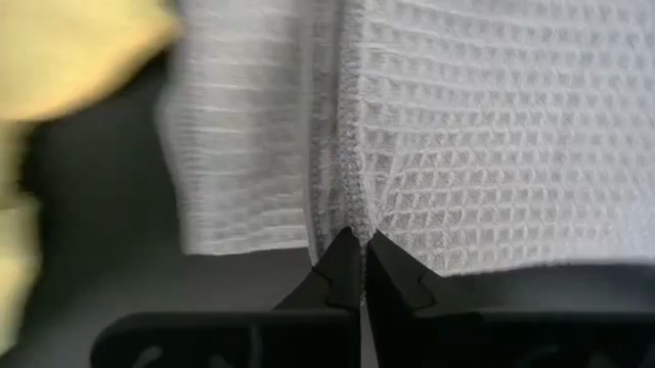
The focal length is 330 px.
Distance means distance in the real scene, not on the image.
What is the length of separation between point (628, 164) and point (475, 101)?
3.37 inches

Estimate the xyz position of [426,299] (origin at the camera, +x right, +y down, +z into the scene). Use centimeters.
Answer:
(1.8, 2.1, 6.2)

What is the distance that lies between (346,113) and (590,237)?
13.6 cm

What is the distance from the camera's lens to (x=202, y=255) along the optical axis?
153 mm

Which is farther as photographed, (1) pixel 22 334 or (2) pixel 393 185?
(1) pixel 22 334

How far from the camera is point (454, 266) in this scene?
14.8cm

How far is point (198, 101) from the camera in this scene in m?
0.121

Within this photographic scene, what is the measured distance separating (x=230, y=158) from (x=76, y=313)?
0.114 m

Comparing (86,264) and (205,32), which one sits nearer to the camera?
(205,32)

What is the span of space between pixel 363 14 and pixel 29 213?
0.485ft

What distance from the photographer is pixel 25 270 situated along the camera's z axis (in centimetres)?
13.0

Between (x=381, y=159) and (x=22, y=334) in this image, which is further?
(x=22, y=334)

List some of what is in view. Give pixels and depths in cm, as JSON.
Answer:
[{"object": "cloth", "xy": [384, 194], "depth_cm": 12.9}]

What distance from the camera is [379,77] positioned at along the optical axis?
12.0 cm

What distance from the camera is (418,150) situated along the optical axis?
0.432 ft

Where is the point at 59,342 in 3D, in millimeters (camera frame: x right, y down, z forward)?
(-135, 78, 163)

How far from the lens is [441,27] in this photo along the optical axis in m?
0.123

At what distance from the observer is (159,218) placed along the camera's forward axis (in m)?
0.144
